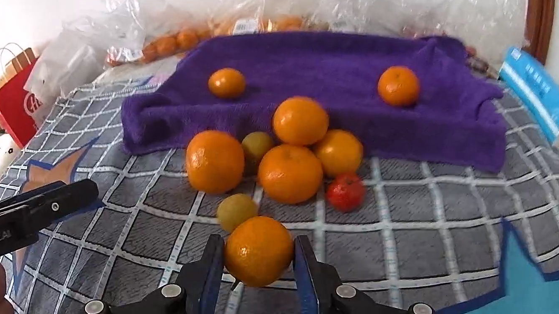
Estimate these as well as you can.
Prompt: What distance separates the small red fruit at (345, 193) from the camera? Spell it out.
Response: Fifteen centimetres.

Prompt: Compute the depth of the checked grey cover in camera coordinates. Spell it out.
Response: Thirteen centimetres.

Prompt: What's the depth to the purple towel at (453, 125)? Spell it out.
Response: Fifteen centimetres.

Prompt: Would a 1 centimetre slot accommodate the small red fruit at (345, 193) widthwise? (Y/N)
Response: N.

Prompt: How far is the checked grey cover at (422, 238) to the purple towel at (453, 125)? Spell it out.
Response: Nine centimetres.

